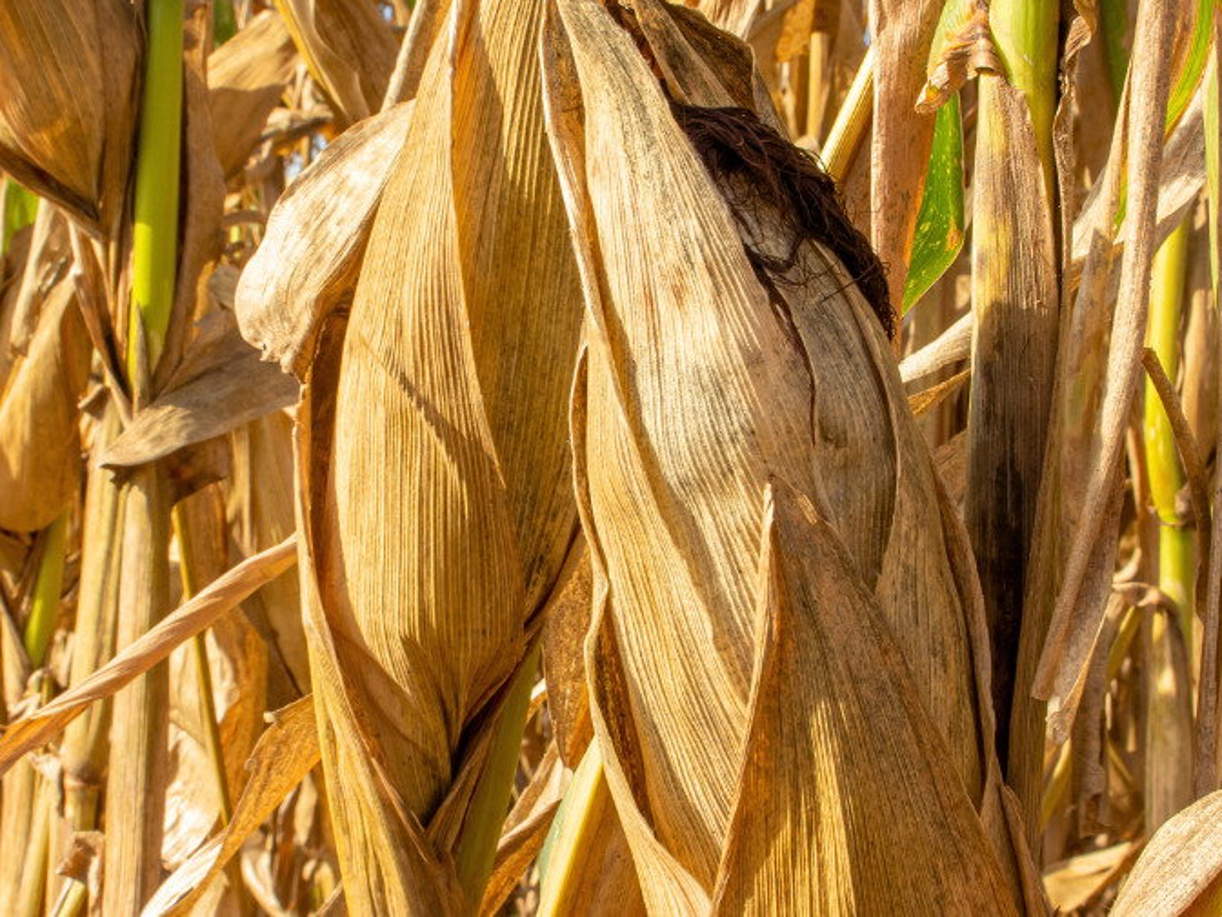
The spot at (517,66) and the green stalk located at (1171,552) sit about 487 millimeters from each other.
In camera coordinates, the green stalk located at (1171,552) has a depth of 675 millimeters.
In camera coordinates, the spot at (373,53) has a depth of 592 millimeters.
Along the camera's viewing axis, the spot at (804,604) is 288 millimeters out.
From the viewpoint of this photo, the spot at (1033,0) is 346 millimeters away.
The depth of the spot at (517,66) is 340 millimeters.
